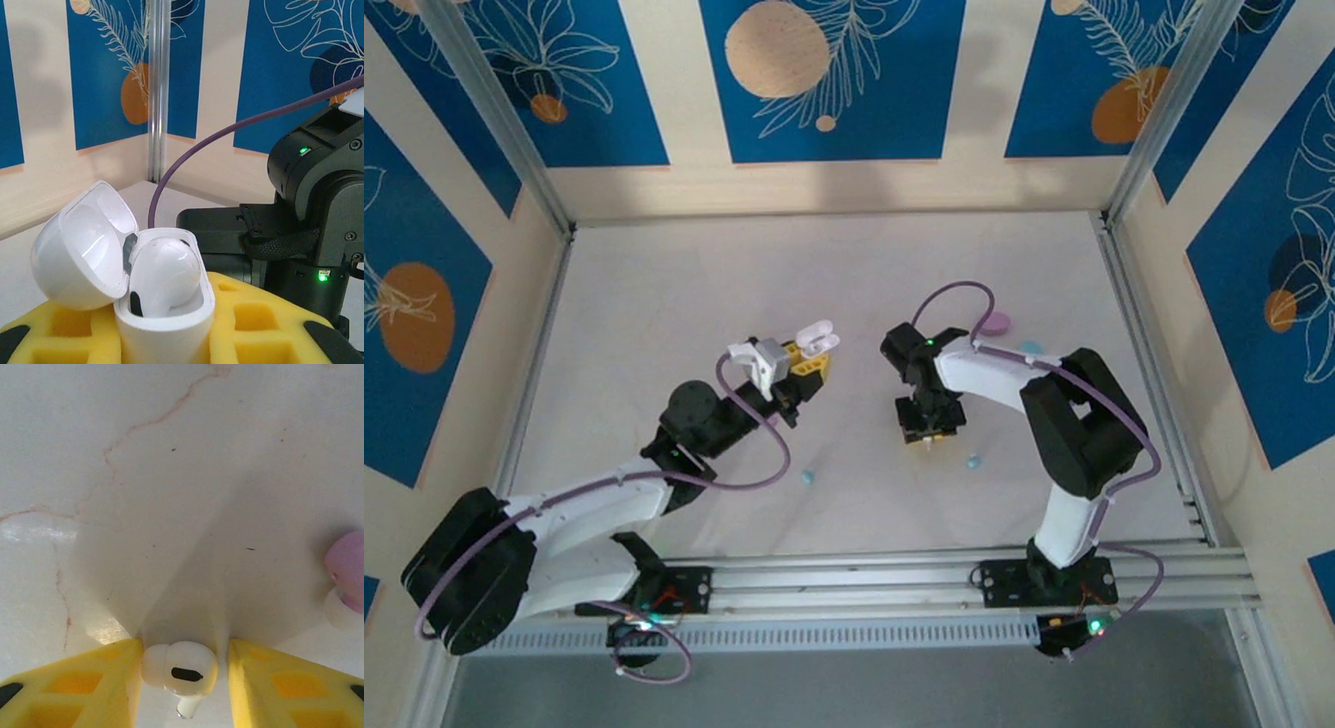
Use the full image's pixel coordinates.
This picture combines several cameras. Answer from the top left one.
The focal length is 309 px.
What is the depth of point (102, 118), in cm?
74.6
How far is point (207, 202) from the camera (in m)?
0.759
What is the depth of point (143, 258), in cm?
7.1
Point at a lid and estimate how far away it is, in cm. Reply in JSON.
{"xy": [79, 255], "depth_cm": 6.0}
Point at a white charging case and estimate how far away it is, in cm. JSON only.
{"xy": [164, 330], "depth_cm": 5.6}
